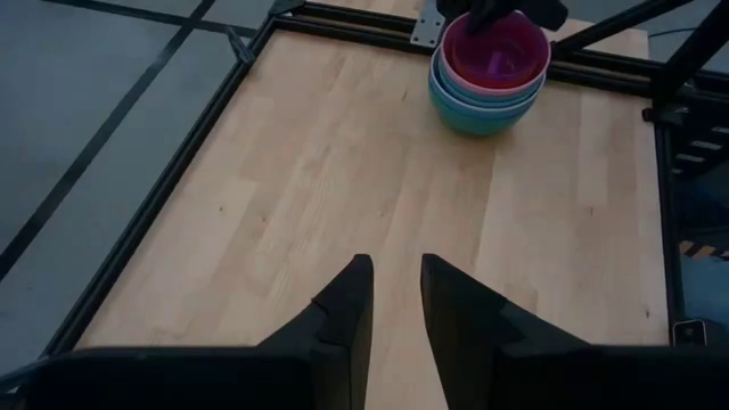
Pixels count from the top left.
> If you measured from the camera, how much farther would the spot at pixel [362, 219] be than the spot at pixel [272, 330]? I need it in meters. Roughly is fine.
0.07 m
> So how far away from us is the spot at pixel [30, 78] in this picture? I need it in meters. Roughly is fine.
1.74 m
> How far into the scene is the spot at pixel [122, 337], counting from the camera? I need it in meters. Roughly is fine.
0.47 m
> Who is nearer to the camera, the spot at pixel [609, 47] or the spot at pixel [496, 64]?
the spot at pixel [496, 64]
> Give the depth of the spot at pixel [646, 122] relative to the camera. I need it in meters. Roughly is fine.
0.62 m
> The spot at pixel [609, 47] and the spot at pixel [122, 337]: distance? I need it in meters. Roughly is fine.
0.94 m
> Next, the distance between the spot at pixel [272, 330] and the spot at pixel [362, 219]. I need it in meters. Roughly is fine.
0.20 m
